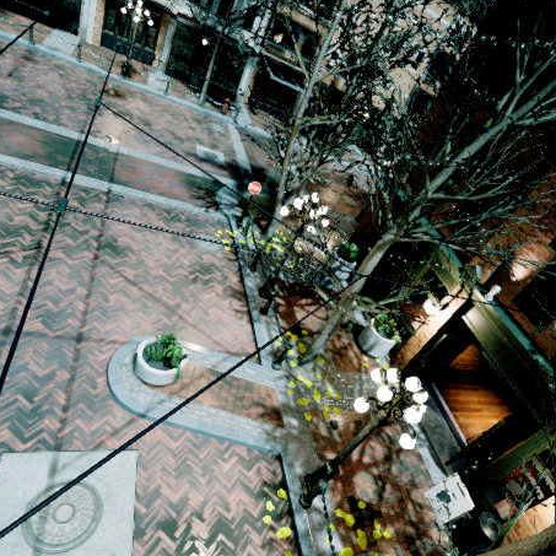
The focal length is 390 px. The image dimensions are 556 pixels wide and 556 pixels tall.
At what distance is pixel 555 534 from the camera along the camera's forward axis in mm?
4327

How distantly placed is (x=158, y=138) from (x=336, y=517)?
16.7 m

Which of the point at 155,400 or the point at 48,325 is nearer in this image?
the point at 155,400

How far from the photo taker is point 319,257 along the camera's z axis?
15726 millimetres

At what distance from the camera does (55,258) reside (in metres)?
10.3

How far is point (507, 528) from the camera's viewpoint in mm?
5648

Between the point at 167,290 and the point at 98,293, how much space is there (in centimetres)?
173

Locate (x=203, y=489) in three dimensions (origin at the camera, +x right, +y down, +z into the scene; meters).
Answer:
(-1.38, 3.97, 7.33)

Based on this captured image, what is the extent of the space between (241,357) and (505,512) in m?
7.03

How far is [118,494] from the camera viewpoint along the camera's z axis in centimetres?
674

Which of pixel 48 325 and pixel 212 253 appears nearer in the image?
pixel 48 325

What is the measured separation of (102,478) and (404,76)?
3108cm

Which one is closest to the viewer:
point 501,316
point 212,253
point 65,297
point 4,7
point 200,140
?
point 501,316

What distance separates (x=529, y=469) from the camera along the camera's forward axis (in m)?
11.0

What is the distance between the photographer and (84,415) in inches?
298

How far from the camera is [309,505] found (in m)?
7.60

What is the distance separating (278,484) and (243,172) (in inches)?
581

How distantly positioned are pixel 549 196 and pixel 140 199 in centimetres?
1204

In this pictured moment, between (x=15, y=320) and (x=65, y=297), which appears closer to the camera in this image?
(x=15, y=320)

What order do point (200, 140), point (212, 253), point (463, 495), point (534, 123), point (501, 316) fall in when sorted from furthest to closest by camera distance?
point (200, 140) → point (212, 253) → point (501, 316) → point (463, 495) → point (534, 123)

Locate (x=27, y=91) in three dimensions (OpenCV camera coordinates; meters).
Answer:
(-9.90, -7.38, 16.56)

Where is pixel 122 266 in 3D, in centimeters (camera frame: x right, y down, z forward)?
(-422, -28, 1102)

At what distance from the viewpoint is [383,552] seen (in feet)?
24.7
